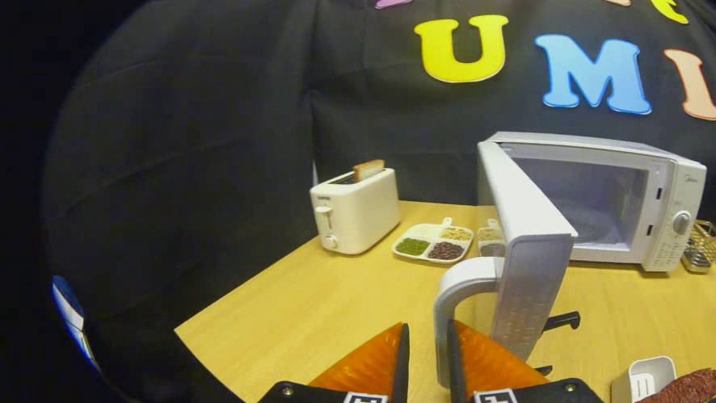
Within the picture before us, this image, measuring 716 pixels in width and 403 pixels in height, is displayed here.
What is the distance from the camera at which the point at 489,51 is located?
2.090 ft

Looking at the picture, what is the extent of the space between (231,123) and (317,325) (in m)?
0.72

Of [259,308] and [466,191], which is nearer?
[259,308]

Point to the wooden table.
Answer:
[306,300]

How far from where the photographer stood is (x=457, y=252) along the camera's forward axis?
496mm

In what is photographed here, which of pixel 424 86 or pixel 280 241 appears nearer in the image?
pixel 424 86

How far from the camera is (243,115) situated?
776 millimetres

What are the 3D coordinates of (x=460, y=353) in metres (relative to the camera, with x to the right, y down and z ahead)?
(0.040, 0.076, 0.091)

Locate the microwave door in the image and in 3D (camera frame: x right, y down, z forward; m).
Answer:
(529, 259), at (0.069, 0.027, 0.089)

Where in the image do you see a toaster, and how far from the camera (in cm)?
(354, 211), 53.4 cm

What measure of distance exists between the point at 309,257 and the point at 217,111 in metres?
0.59

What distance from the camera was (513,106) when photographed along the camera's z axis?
0.65 m

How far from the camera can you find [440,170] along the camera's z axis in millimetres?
825

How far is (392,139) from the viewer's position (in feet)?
2.87

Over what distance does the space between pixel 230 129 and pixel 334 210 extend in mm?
514

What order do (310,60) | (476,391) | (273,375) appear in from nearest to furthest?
(476,391), (273,375), (310,60)

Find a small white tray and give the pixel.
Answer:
(638, 388)

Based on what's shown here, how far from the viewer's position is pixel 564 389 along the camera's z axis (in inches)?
1.66

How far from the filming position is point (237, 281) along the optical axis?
81.9 cm

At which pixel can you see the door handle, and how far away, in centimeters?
(451, 308), 12.4 centimeters

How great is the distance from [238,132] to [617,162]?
95.8cm

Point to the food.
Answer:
(679, 394)

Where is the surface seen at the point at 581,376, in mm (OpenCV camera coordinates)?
(231, 228, 147)
